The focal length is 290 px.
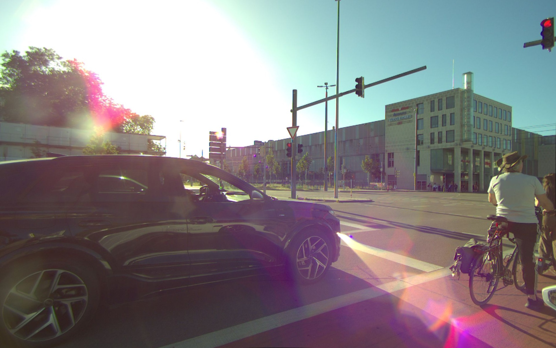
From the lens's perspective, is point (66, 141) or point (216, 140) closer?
point (216, 140)

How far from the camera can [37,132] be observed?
127 feet

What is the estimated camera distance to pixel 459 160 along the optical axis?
221 ft

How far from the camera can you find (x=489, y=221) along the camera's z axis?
3.76 m

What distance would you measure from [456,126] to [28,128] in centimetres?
7426

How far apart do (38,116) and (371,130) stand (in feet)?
233

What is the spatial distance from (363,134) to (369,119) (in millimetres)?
4018

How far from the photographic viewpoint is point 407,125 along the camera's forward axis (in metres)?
68.9

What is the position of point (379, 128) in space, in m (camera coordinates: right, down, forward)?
(26.16, -12.11, 75.32)

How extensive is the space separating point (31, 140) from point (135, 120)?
29393 mm

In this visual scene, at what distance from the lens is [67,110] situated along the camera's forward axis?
45.4 m

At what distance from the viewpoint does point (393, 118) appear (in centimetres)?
7188

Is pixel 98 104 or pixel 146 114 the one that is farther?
pixel 146 114

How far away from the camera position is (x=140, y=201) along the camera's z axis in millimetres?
2932

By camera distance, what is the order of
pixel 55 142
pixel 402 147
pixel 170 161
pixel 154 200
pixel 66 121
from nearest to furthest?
pixel 154 200, pixel 170 161, pixel 55 142, pixel 66 121, pixel 402 147

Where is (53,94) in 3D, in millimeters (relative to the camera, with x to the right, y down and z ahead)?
(-36250, -12491, 45560)

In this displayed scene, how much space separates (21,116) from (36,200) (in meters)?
56.7

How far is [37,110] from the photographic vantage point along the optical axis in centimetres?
4649

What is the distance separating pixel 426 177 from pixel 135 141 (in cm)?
5992

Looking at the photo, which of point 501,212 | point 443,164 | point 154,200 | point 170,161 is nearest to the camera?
point 154,200

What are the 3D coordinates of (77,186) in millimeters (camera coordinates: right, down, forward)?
(-1942, 92, 2731)

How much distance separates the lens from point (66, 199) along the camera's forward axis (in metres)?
2.61

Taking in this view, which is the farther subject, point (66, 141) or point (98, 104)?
point (98, 104)
